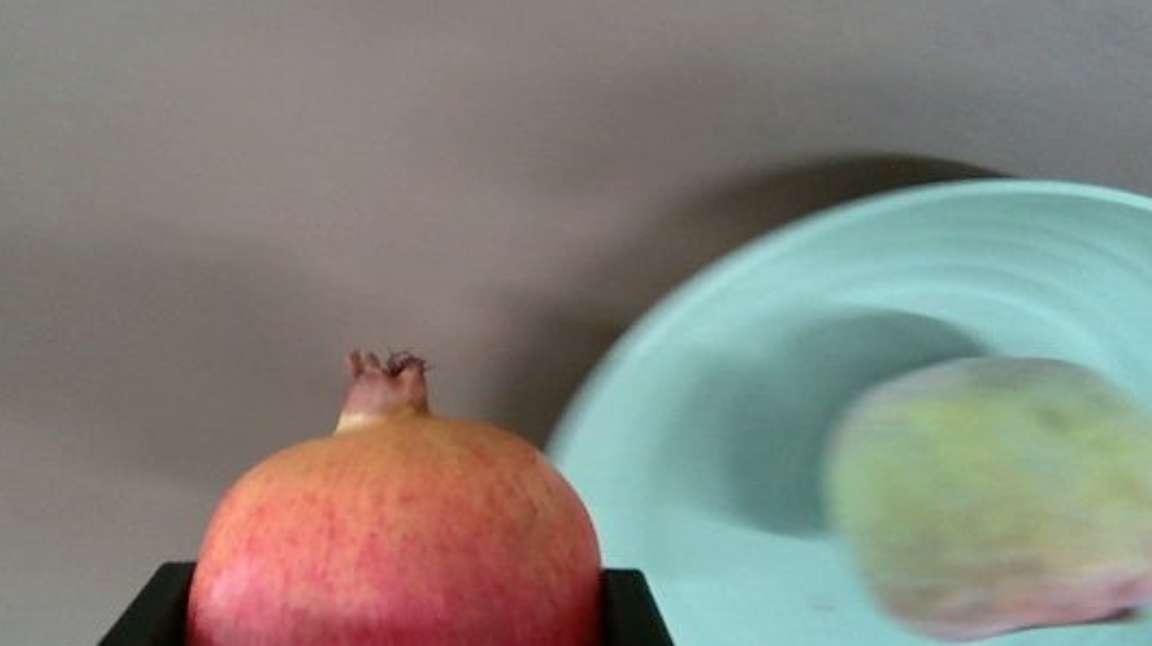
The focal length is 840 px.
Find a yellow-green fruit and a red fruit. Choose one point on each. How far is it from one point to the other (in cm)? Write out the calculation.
Yellow-green fruit: at (986, 480), depth ~ 19.7 cm
Red fruit: at (398, 636), depth ~ 12.0 cm
Gap in the image plane ~ 13.3 cm
Depth gap = 19.7 - 12.0 = 7.7 cm
Straight-line distance = sqrt(gap in the image plane**2 + depth gap**2) = sqrt(13.3**2 + 7.7**2) = 15.4 cm
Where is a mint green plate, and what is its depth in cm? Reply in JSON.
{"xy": [690, 436], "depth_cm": 25.0}
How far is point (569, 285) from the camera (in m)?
0.24
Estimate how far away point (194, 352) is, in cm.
25.4
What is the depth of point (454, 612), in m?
0.12
